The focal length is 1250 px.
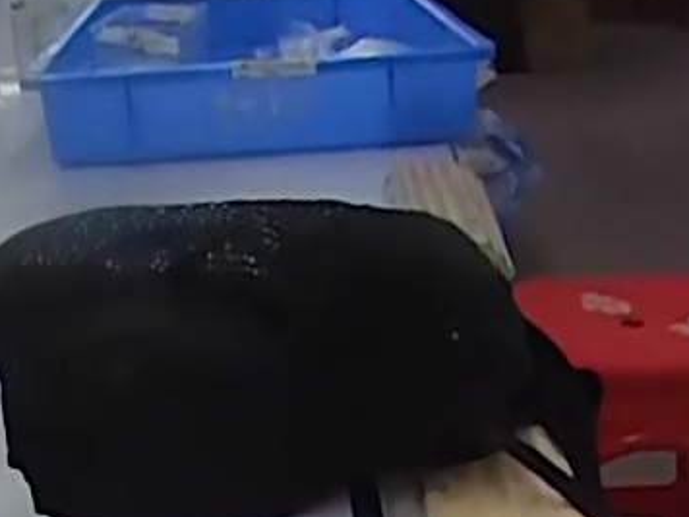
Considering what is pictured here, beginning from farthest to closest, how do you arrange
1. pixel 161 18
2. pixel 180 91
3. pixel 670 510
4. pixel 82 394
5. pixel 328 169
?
pixel 670 510
pixel 161 18
pixel 328 169
pixel 180 91
pixel 82 394

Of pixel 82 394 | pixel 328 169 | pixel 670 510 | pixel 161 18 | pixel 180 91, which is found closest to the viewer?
pixel 82 394

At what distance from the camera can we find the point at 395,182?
34.43 inches

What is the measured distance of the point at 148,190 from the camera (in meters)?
1.084

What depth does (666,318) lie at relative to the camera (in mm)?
1505

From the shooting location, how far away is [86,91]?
2.977 ft

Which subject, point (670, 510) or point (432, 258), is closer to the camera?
point (432, 258)

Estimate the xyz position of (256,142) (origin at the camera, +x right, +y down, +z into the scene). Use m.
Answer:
(-0.071, -0.094, 1.009)

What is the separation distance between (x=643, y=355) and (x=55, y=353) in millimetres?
1044

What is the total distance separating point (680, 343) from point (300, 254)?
1.040 metres

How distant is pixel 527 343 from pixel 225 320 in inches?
4.90

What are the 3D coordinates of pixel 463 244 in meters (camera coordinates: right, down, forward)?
(0.046, -0.005, 0.489)

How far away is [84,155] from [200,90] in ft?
0.443

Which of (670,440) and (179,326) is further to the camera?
(670,440)

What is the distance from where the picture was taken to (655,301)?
1.549 metres

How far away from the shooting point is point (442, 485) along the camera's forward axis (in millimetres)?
478

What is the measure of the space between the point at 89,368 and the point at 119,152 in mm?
584

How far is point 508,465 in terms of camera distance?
488 mm

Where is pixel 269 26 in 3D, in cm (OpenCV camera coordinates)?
(-8.2, -25.5, 137.7)

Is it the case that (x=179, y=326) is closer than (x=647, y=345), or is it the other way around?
(x=179, y=326)

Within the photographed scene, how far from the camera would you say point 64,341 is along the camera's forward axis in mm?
450

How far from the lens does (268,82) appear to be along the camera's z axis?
37.04 inches

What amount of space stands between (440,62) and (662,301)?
66.3cm
